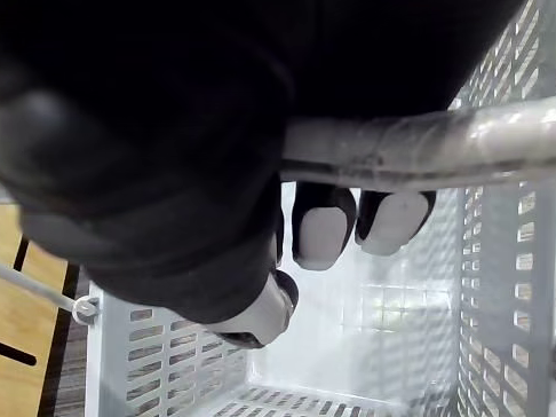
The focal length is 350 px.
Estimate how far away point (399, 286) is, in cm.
36.4
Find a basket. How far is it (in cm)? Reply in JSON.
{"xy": [407, 398], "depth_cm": 34.5}
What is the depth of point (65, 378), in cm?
56.8
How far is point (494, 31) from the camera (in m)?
0.061
